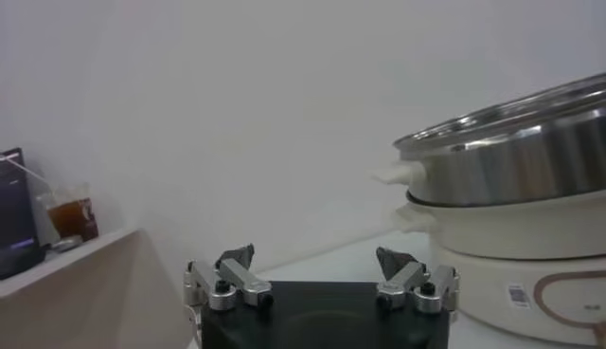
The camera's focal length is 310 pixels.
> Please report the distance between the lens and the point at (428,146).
0.328 metres
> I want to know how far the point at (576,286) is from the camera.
0.274 metres
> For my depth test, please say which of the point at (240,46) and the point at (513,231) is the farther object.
the point at (240,46)
